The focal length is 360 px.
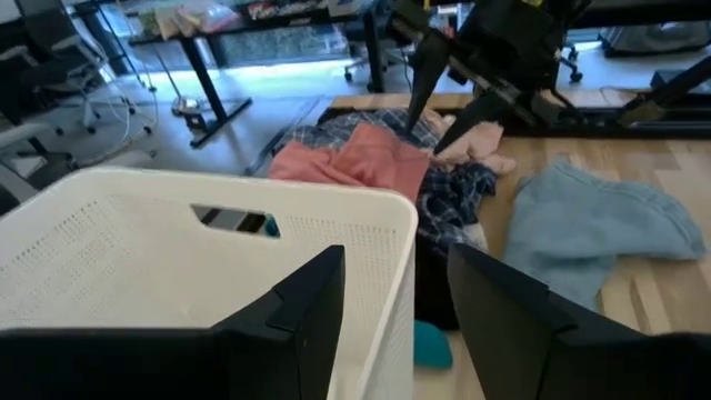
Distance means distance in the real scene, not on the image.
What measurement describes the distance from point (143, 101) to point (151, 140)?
2.549 feet

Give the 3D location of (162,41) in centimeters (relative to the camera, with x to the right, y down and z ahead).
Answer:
(-117.9, -97.5, 214.9)

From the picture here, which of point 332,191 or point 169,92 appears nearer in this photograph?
point 332,191

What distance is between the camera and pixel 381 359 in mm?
147

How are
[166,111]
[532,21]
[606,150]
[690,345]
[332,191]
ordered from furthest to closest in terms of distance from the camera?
[166,111], [606,150], [532,21], [332,191], [690,345]

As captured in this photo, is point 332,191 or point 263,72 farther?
point 263,72

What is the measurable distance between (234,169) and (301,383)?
93.72 inches

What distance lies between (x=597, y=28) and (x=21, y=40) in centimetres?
365.7

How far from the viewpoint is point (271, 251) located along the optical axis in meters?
0.29

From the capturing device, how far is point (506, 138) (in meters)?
0.64

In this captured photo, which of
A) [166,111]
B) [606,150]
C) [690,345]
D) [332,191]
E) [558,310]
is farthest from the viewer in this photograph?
[166,111]

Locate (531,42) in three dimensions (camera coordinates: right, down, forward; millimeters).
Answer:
(135, -126, 279)

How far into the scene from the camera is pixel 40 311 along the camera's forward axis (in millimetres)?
273

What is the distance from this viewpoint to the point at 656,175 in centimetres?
50.4

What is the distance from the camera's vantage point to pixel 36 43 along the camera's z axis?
8.724 ft

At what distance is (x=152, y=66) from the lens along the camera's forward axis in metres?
3.45

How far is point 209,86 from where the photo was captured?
9.019 ft

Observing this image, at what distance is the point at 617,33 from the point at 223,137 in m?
2.98

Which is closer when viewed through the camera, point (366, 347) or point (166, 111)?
point (366, 347)

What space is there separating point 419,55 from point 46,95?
3642mm

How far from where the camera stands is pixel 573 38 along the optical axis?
3000 millimetres

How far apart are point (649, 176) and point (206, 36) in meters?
2.19

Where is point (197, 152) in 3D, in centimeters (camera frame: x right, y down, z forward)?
(-115.4, -36.3, 256.7)
